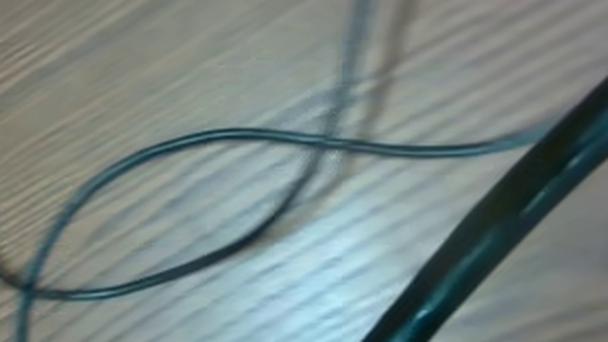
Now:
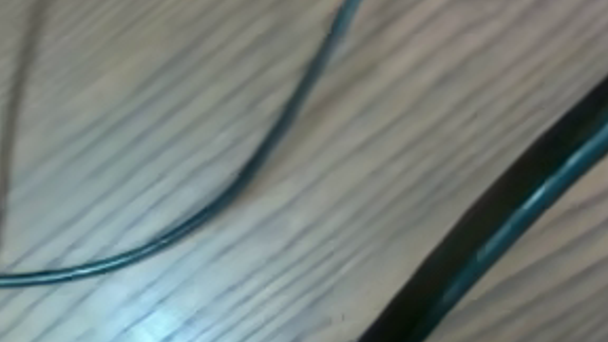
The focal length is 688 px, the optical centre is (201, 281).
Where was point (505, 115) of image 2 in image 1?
out of view
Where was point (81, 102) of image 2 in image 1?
out of view
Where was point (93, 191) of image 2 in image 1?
[472, 78]
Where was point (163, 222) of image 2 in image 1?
[534, 114]
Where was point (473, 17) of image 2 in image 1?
out of view
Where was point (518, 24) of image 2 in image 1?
out of view
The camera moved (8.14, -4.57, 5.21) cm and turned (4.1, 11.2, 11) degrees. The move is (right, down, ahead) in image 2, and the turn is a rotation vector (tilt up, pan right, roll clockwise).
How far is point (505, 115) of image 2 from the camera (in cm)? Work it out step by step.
Same point in image 1: out of view, so can't triangulate
Estimated depth ≈ 24.5 cm
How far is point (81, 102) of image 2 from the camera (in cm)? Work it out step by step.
Same point in image 1: out of view, so can't triangulate
Estimated depth ≈ 26.5 cm
